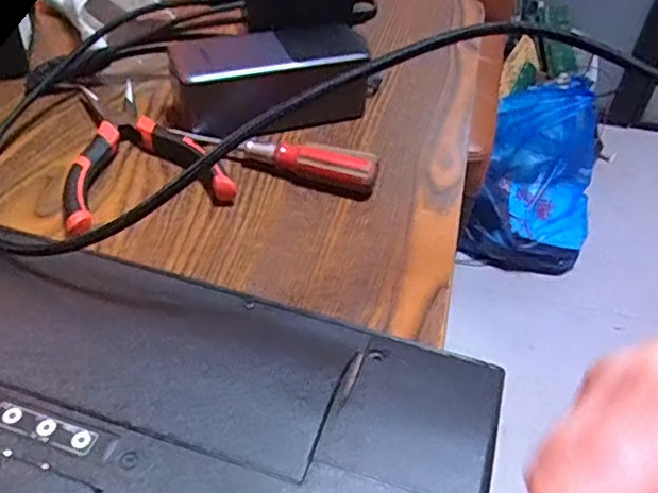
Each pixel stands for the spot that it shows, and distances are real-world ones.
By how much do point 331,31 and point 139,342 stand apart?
27.1 centimetres

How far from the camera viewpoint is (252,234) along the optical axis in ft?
1.204

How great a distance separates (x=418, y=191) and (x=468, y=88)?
6.08 inches

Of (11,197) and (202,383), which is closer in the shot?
(202,383)

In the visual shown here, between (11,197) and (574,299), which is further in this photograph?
(574,299)

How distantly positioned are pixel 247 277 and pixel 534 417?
972mm

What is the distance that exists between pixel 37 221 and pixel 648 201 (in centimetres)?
147.0

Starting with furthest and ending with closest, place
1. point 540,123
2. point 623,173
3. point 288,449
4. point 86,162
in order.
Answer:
point 623,173
point 540,123
point 86,162
point 288,449

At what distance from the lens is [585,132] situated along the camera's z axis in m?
1.332

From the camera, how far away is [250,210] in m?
0.382

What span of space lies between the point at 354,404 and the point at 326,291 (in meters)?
0.107

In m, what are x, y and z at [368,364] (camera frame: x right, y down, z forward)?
(0.016, 0.048, 0.260)

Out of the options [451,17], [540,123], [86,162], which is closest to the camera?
[86,162]

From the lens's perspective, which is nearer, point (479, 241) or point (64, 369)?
point (64, 369)

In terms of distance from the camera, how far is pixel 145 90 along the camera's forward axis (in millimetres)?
468

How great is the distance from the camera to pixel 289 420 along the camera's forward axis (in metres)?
0.234

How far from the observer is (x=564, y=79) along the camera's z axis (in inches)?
55.83

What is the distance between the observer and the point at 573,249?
1267mm

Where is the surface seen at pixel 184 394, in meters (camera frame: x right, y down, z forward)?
(-0.054, 0.056, 0.240)

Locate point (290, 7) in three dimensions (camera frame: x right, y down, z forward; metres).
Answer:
(-0.026, -0.162, 0.434)

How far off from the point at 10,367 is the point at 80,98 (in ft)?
0.860

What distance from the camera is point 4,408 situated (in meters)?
0.229

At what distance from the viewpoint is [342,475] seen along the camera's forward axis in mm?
220
